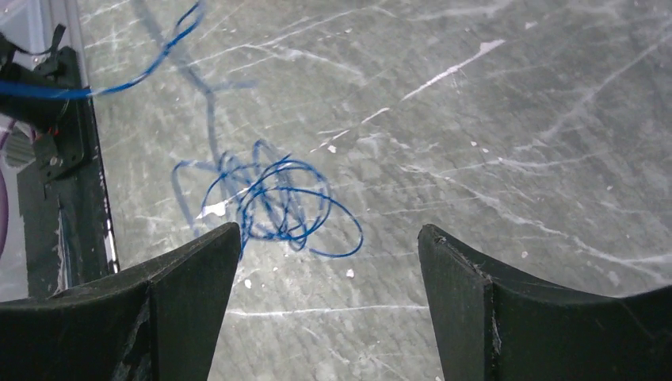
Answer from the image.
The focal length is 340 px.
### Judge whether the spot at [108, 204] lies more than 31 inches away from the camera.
no

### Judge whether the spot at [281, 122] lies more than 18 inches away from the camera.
no

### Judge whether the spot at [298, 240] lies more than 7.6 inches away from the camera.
yes

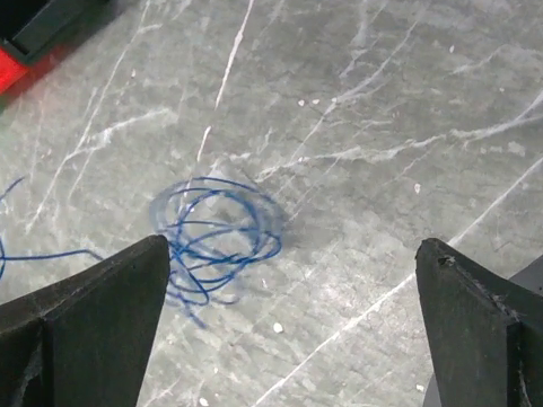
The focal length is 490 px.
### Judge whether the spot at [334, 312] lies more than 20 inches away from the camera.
no

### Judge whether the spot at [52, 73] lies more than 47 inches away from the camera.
no

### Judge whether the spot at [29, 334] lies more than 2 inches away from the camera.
yes

